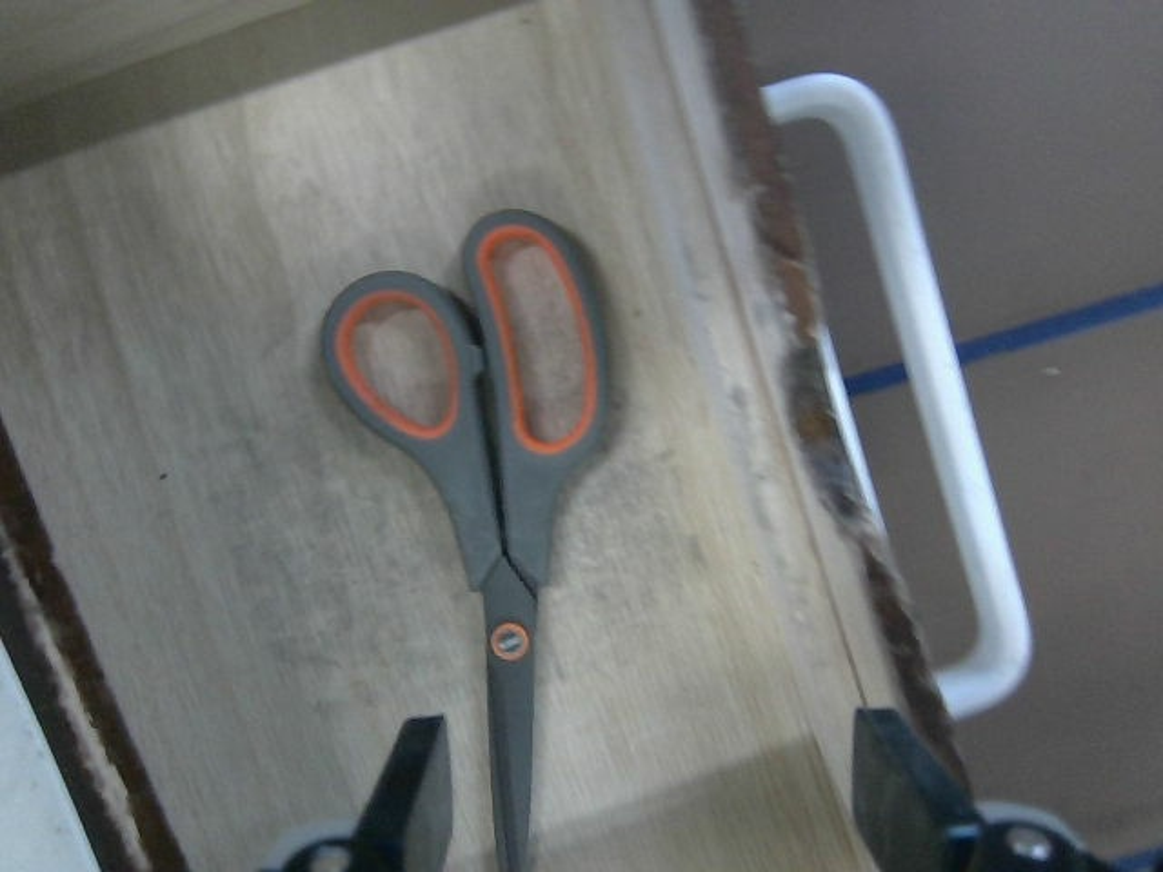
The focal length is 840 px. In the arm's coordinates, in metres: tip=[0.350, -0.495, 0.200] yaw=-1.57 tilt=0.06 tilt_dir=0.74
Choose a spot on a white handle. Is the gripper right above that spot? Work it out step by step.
White handle: pixel (845, 104)
Spot straight below the gripper: (641, 619)
Gap right in the picture ≈ 0.049 m
Gap up in the picture ≈ 0.132 m
Picture right, in the arm's axes = (cos(yaw), sin(yaw)) = (cos(-1.57), sin(-1.57)) = (0.001, -1.000)
Picture up, in the arm's axes = (-sin(yaw), cos(yaw)) = (1.000, 0.001)
Move = gap right * picture right + gap up * picture up = 0.049 * (0.001, -1.000) + 0.132 * (1.000, 0.001) = (0.132, -0.049) m
Goal = tip + move = (0.350, -0.495) + (0.132, -0.049) = (0.482, -0.544) m
Length of the move = sqrt(0.132^2 + (-0.049)^2) = 0.141 m
Lined up (within 0.02 m)? 0.141 >= 0.02, so no
